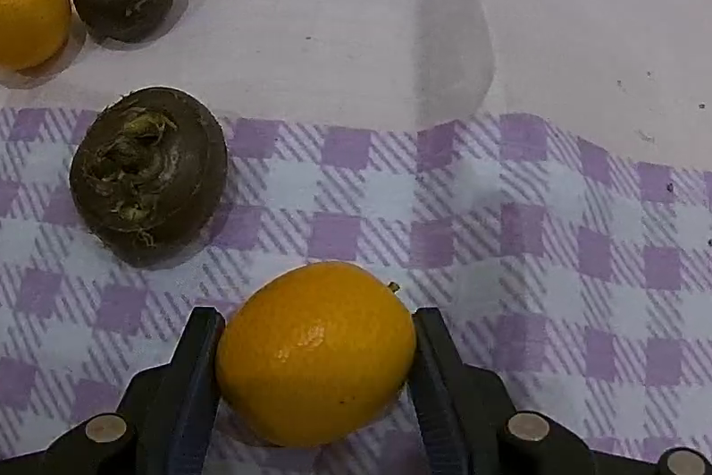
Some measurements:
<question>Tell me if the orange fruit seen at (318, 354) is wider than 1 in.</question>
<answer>Yes.</answer>
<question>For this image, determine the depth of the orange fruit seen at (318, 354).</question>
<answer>~9.4 cm.</answer>
